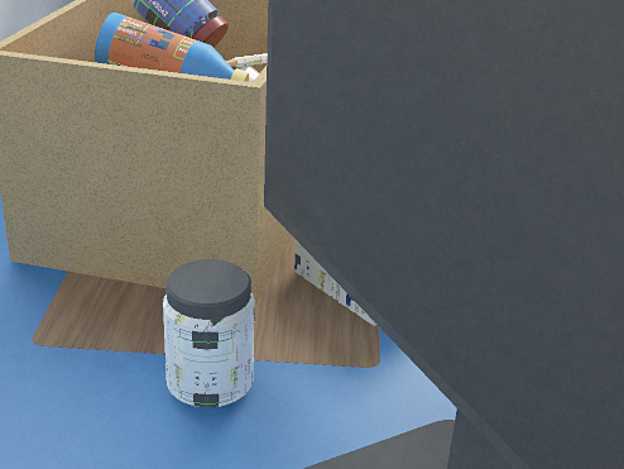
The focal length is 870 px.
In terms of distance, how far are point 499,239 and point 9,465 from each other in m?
0.405

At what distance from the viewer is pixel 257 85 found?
0.728 meters

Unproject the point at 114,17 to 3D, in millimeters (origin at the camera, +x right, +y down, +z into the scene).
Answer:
(-198, -218, 862)

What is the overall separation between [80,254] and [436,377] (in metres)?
0.436

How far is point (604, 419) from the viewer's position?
0.423 m

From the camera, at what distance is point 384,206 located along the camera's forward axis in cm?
56.7

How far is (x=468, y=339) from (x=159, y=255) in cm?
40.1

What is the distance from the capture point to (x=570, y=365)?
437 millimetres

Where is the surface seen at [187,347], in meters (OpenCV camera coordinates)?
(-0.096, 0.086, 0.671)

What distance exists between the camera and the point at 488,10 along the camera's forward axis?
0.435 m

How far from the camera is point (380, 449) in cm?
66.2

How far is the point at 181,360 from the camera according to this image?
0.682 metres

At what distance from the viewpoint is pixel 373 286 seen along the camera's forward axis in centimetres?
60.4

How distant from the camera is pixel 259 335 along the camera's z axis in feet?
2.600

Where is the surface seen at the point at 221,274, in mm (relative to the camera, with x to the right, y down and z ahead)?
(-72, 32, 688)

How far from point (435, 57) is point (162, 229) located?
40.5cm
